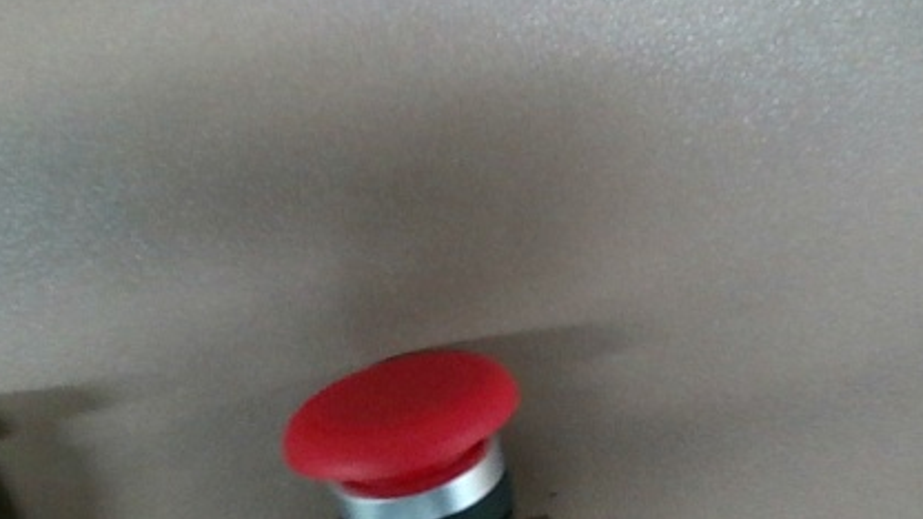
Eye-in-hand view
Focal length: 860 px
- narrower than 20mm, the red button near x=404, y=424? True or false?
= False.
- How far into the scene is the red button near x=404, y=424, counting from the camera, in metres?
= 0.135
